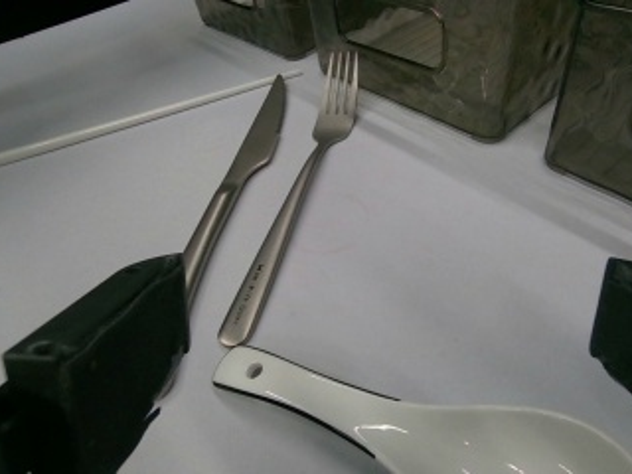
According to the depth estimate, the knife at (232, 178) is 23.6 cm from the camera.
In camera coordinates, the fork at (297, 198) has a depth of 21.6 cm.
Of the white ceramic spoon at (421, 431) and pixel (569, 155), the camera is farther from pixel (569, 155).
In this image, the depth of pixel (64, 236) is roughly 23.4 cm.
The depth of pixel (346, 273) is 18.1 cm.
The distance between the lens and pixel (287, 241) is 19.9 cm.
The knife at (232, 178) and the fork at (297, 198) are 4.3 cm apart.
